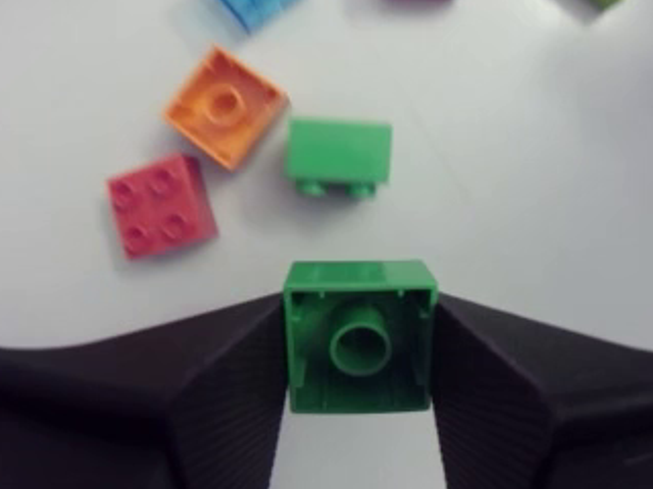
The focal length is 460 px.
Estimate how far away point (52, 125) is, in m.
0.17
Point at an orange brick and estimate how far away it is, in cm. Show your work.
Position in the image: (225, 104)
Opposite edges: (195, 144), (252, 72)
Apparent size = √((252 - 195)² + (144 - 72)²) = 92 px
True size ≈ 3.1 cm
Depth = focal length · true size / apparent size = 460 · 3.1 / 92 = 15.5 cm
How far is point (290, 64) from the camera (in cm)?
17.2
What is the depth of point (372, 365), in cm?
9.2
